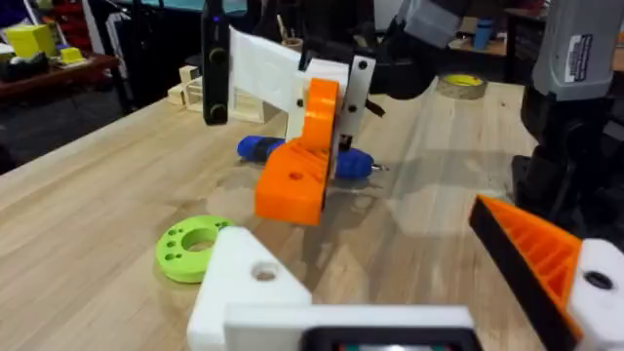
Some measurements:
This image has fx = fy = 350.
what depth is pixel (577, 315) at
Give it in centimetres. 11.2 centimetres
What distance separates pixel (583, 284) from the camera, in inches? 4.7 inches
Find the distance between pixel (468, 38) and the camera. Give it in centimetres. 214.0 centimetres
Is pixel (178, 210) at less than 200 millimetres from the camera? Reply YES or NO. NO
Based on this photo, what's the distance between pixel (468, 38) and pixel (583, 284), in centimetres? 237.1 centimetres
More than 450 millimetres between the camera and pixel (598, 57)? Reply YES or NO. NO
